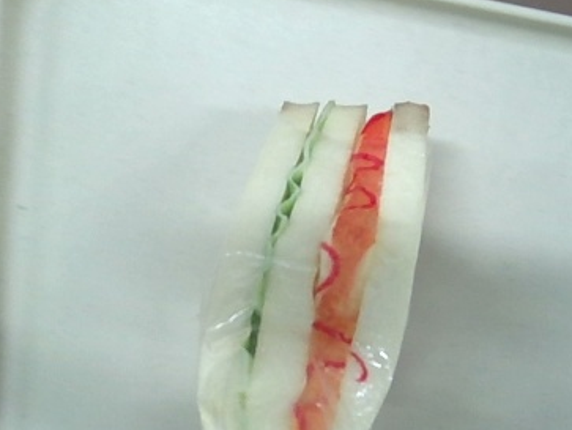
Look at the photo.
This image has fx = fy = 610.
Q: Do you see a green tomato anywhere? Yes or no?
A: No
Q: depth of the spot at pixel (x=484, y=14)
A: 217 millimeters
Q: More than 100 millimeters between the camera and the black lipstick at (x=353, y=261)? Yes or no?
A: There isn't a black lipstick in this view.
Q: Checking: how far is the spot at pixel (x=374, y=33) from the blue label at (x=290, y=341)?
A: There isn't a blue label in this view.
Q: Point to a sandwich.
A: (x=322, y=298)
